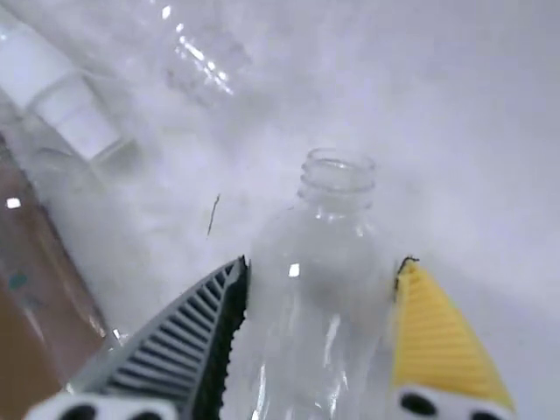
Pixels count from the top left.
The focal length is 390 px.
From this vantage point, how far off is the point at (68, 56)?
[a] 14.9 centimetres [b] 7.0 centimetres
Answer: a
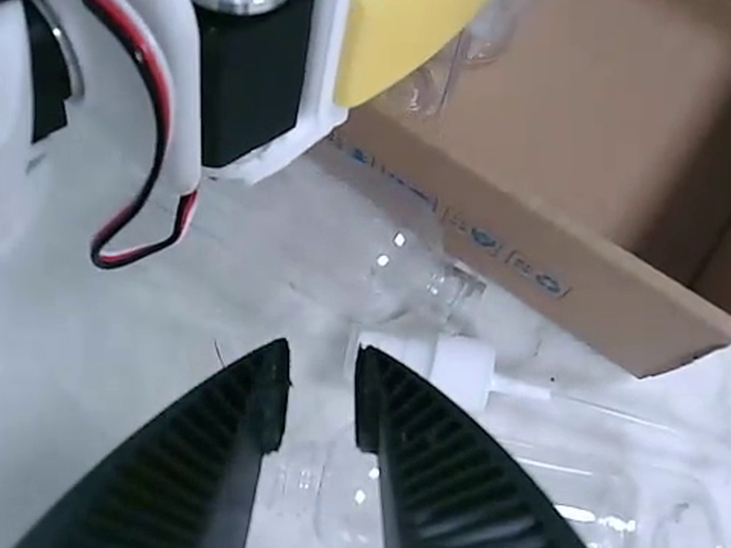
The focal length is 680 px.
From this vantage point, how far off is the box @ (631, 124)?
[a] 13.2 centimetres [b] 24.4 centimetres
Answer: b
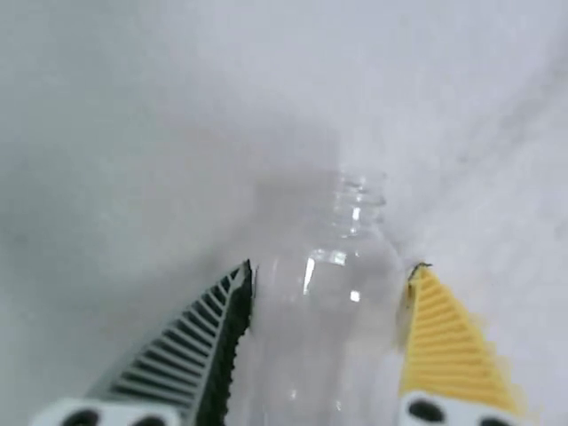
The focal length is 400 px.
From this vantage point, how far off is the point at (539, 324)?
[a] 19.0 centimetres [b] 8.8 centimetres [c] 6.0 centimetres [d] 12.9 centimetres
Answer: d
